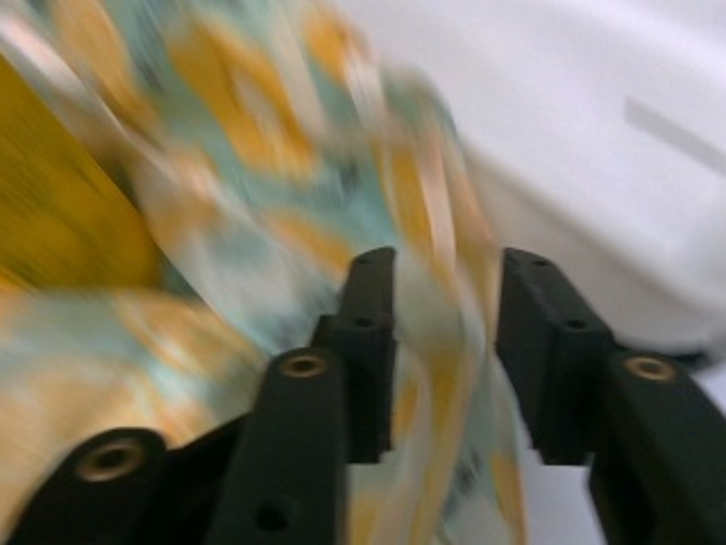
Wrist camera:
The point at (441,216) from the point at (5,169), distance? I need it in cm. Round it.
10 cm
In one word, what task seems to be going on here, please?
Grasping
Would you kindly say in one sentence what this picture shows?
It is a blurred close-up of a black two-fingered gripper in front of crumpled, colourfully patterned material, with a white surface beside it.
Range to the point at (5,169)? I need it in cm. Round it.
11 cm
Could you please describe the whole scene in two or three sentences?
Two black gripper fingers reach in from the bottom of a blurry view, in front of crumpled material patterned in pale teal, orange-yellow and white. A plain dark yellow area shows at the left edge. A smooth white surface fills much of the right side.
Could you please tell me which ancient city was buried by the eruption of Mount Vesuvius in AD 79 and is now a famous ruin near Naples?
Pompeii
